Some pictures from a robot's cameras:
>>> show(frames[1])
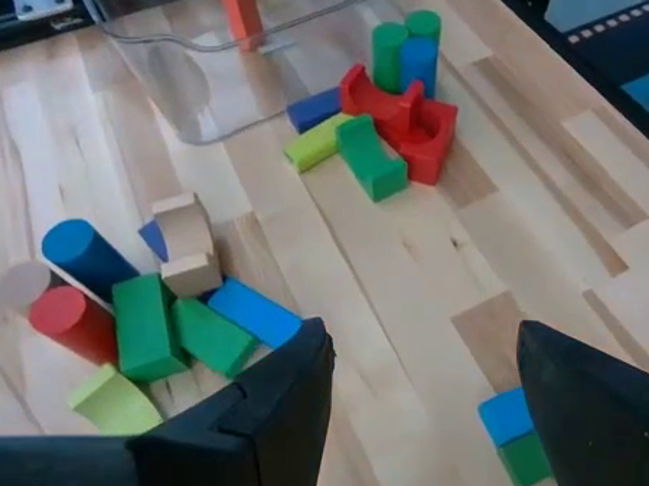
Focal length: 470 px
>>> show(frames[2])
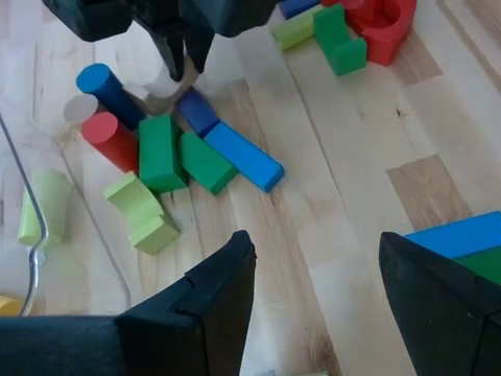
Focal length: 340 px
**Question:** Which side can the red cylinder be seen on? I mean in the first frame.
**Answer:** Left

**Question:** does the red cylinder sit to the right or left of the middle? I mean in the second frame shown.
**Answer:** Left

